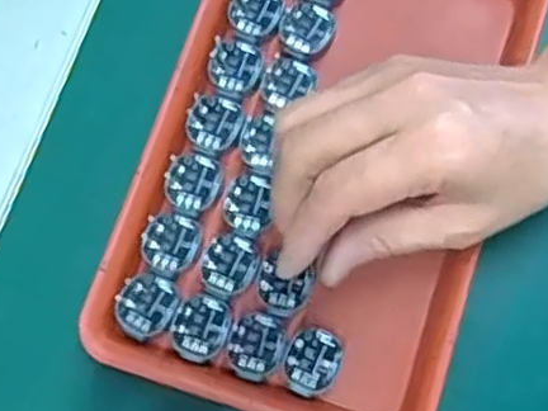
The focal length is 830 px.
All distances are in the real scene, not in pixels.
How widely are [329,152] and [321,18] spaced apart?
113 mm

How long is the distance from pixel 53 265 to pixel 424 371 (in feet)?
0.861

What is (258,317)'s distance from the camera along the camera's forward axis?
375 millimetres

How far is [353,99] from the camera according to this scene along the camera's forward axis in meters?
0.315

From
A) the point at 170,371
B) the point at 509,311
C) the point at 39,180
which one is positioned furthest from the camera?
the point at 39,180

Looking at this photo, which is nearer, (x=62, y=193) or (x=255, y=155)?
(x=255, y=155)

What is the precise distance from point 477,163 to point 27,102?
0.229 m

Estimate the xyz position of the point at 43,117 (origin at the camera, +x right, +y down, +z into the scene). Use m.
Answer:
(-0.112, -0.043, 0.413)

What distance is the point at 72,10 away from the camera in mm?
415

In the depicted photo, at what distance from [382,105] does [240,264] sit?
0.112 metres

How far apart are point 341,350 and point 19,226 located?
24.4cm

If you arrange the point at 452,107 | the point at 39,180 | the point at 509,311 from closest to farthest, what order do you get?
the point at 452,107, the point at 509,311, the point at 39,180

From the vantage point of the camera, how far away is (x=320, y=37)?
1.302 feet

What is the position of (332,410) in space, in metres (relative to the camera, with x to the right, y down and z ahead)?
(0.026, 0.090, 0.370)

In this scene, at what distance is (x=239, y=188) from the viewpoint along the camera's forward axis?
0.386 m

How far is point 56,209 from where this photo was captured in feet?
1.746

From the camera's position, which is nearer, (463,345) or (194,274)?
(194,274)

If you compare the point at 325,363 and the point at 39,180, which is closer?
the point at 325,363

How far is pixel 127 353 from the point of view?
367 mm

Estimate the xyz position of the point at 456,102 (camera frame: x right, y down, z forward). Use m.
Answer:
(0.066, -0.037, 0.297)

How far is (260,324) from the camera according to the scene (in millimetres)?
375

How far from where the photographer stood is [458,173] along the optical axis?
0.292 meters

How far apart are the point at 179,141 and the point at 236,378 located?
110 millimetres
